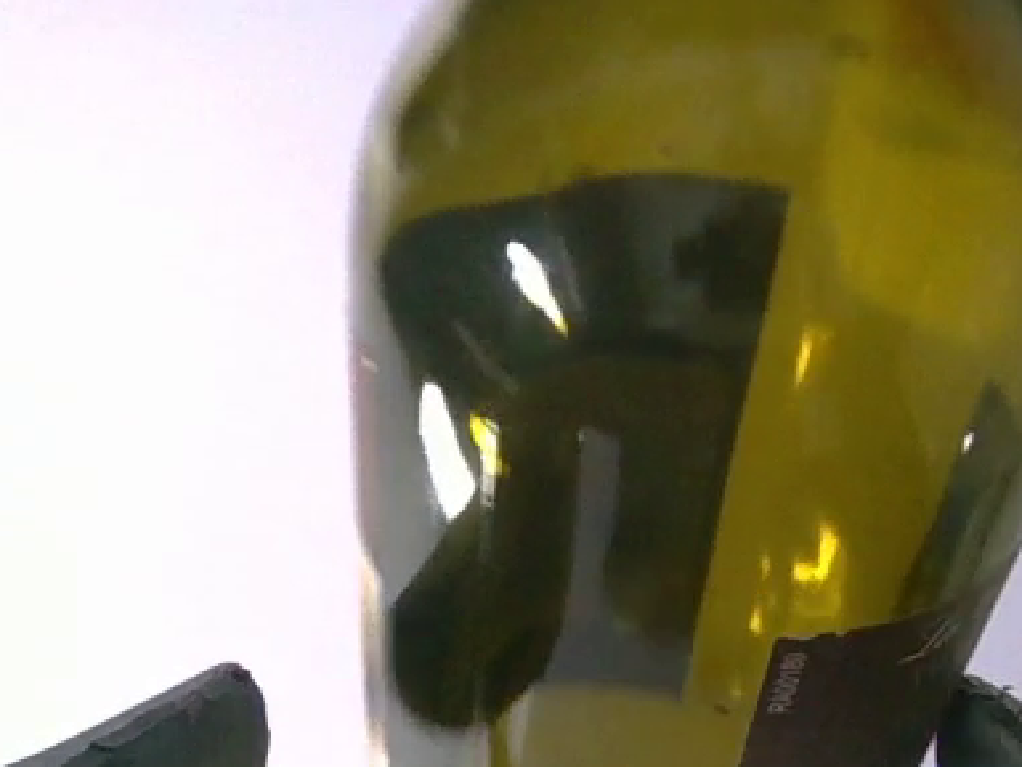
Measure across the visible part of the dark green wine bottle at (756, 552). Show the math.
True size ≈ 6.5 cm
Opposite edges: (365, 552), (1015, 552)
Size in pixels = 1015 - 365 = 650 px
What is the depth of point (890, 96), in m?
0.086
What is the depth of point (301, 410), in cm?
63.4
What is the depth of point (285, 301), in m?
0.648
